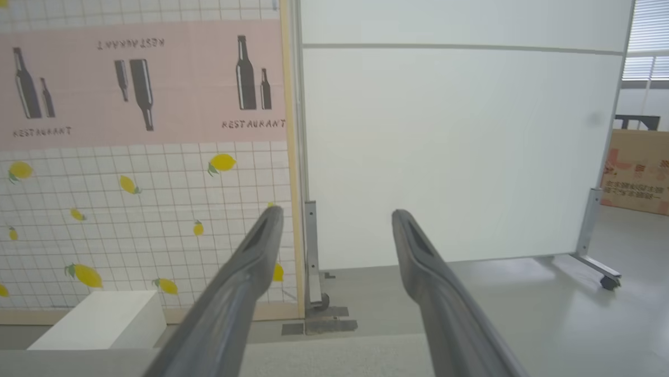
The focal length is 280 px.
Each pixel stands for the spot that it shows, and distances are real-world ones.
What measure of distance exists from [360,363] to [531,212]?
3.364 ft

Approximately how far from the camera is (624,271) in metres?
1.091

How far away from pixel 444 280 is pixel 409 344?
41.2 centimetres

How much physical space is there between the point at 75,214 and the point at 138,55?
0.513 meters

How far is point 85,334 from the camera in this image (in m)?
0.695

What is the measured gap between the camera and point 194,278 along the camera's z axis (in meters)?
0.875

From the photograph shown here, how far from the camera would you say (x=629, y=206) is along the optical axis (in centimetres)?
168.9

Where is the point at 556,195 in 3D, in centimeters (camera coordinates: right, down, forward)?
(86.2, 2.8, 107.2)

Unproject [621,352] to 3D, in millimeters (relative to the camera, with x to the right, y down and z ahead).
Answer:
(777, 443, 717)

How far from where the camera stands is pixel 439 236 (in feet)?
3.552

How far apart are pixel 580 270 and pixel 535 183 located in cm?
41.5

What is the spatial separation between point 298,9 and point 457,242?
3.258 feet

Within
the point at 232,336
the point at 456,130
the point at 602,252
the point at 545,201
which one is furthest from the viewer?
the point at 602,252

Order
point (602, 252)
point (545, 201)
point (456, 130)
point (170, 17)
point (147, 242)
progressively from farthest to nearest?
point (602, 252)
point (545, 201)
point (456, 130)
point (147, 242)
point (170, 17)

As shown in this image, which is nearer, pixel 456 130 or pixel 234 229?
pixel 234 229

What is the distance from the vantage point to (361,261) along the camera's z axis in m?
1.091

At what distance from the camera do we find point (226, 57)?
711 millimetres

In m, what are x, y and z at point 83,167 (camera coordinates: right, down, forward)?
(-0.717, -0.061, 0.751)

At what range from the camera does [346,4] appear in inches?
32.75

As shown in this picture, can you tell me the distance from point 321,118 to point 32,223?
37.82 inches

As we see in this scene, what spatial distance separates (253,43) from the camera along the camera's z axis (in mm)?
708

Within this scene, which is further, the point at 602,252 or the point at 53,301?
the point at 602,252

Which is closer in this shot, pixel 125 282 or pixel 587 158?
pixel 125 282
